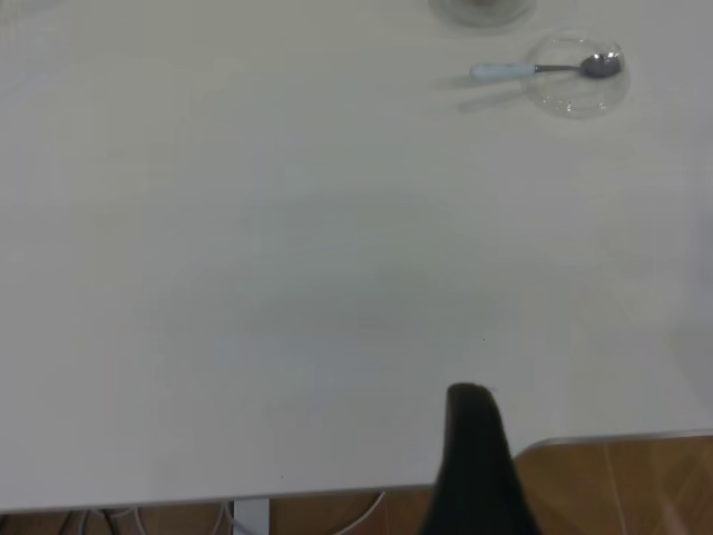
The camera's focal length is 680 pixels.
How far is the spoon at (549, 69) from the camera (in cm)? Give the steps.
Physical size ≈ 12.8 cm
Edge pixels: (470, 76), (620, 64)
Size in the image = √((620 − 470)² + (76 − 64)²) = 150 px
Depth = focal length × physical size ÷ size in the image = 680 × 12.8 ÷ 150 = 58.0 cm
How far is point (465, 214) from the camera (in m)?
0.53
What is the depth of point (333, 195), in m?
0.54
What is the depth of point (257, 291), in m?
0.51
